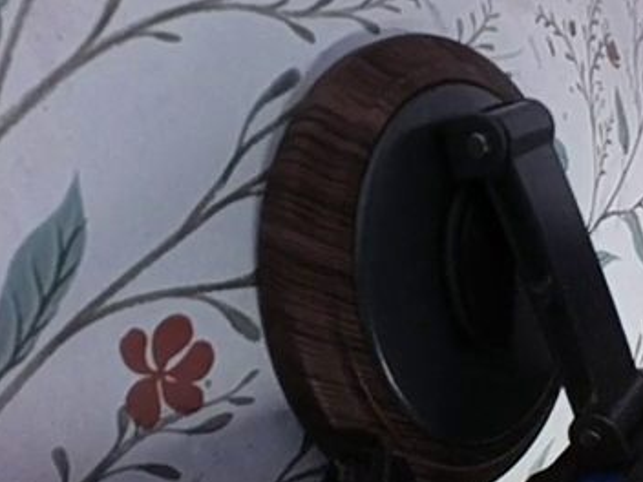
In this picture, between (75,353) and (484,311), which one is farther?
(484,311)

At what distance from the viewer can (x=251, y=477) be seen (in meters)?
0.091

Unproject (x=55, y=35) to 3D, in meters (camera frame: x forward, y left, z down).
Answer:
(0.075, 0.036, -0.026)

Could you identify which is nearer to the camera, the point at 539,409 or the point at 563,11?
the point at 539,409

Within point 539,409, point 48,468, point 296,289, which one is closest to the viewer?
point 48,468

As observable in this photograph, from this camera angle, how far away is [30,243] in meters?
0.073

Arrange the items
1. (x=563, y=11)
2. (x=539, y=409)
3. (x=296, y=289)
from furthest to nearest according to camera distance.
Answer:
(x=563, y=11)
(x=539, y=409)
(x=296, y=289)

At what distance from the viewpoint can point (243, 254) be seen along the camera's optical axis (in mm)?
93

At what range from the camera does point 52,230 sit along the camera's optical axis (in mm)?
75

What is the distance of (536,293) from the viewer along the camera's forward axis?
9.8cm

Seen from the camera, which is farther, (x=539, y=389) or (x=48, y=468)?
(x=539, y=389)

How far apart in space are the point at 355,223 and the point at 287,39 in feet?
0.112

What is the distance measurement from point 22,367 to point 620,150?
188mm

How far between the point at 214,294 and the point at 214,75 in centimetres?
3.3

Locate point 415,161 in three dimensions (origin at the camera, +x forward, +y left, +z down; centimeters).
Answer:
(10.2, -1.6, -1.3)

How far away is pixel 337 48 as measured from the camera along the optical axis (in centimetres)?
10.9

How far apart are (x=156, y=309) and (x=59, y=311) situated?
0.014m

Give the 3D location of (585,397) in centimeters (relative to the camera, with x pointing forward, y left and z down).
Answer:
(9.9, -4.5, 2.8)

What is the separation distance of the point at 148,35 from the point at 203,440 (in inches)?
2.32

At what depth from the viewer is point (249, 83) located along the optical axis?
96mm

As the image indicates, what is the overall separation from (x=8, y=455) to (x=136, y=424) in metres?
0.018

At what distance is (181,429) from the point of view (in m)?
0.084

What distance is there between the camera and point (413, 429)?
97mm
